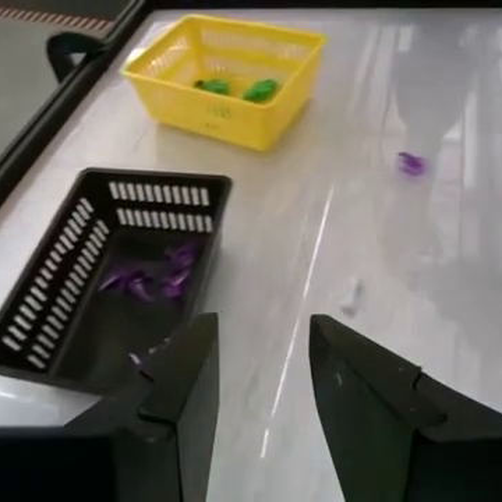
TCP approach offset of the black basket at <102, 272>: 20.7 centimetres.
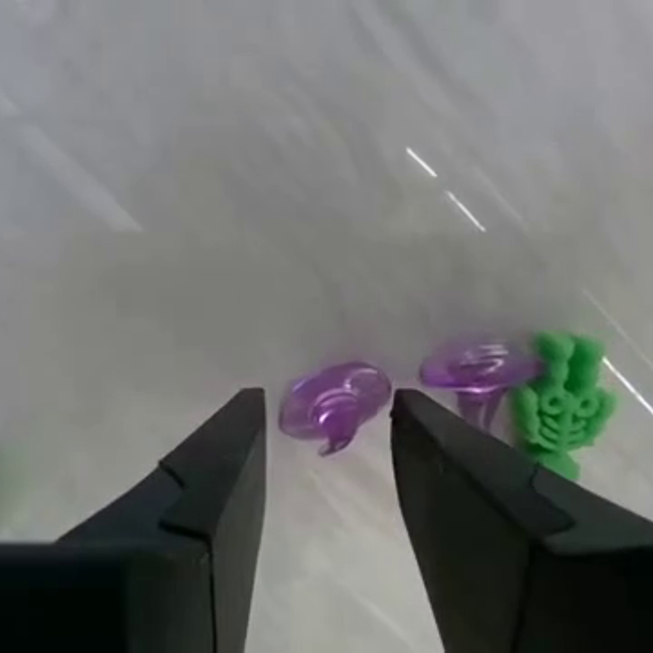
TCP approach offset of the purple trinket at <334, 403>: 1.3 centimetres.
